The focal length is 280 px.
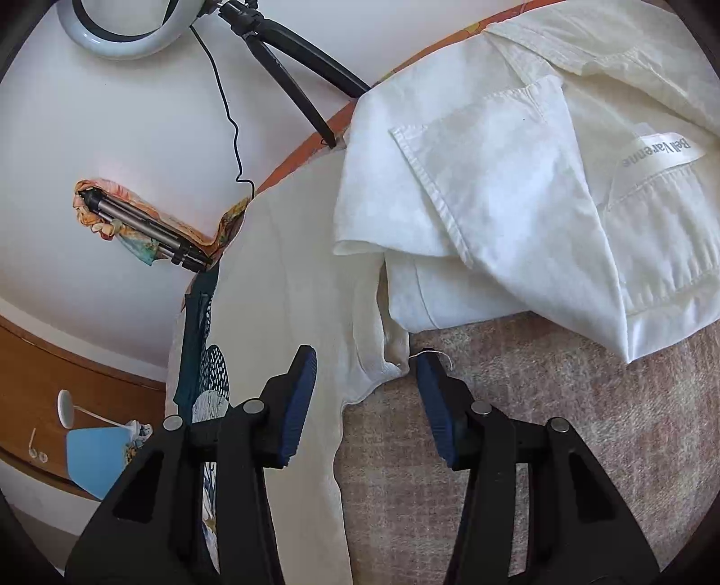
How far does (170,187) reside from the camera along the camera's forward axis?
1.220 ft

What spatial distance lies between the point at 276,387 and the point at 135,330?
4.093 ft

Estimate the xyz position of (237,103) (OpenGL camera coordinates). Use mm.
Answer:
(-166, 240, -282)

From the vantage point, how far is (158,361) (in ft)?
4.252

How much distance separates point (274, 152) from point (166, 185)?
8.15 inches

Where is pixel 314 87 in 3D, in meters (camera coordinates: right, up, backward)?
(-0.062, 0.251, -0.282)

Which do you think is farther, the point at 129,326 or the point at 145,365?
the point at 145,365

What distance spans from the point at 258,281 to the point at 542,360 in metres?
0.262

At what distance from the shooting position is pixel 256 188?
0.415m

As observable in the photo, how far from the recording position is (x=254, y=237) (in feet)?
1.065

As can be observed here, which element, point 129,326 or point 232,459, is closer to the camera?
point 232,459

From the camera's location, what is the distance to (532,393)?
85 millimetres

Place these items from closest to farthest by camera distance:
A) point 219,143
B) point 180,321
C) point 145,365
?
1. point 219,143
2. point 180,321
3. point 145,365

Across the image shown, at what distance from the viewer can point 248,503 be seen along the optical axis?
0.042 meters

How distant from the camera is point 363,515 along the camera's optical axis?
0.109 metres

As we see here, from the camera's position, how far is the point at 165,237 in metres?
0.434

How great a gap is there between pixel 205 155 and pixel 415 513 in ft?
1.542
